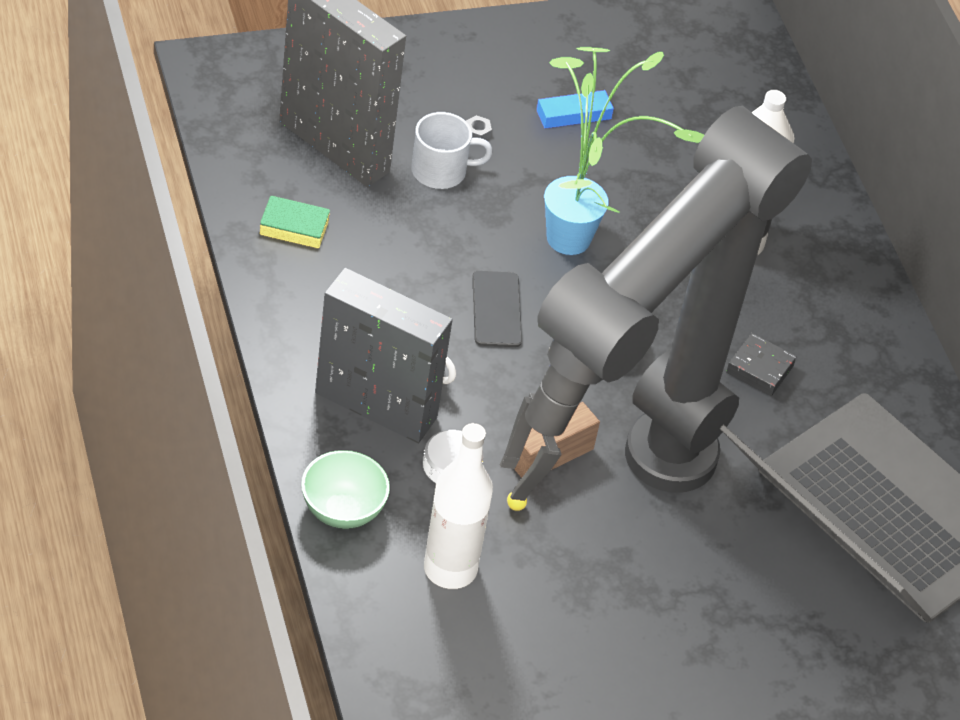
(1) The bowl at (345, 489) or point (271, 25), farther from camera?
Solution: The farther one is point (271, 25).
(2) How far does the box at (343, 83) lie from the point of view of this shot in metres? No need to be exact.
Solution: Close to 4.0m.
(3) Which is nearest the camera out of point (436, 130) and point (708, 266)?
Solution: The closer one is point (708, 266).
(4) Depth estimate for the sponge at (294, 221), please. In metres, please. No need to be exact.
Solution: Roughly 4.1m.
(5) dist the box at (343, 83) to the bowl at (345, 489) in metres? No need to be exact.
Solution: My estimate is 0.7m.
